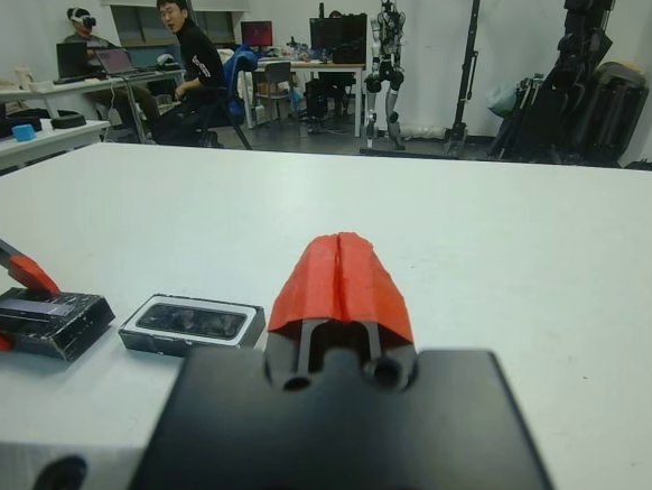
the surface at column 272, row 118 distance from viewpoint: 397.0 cm
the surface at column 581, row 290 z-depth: 32.3 cm
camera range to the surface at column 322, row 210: 50.2 cm
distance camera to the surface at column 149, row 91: 303.9 cm
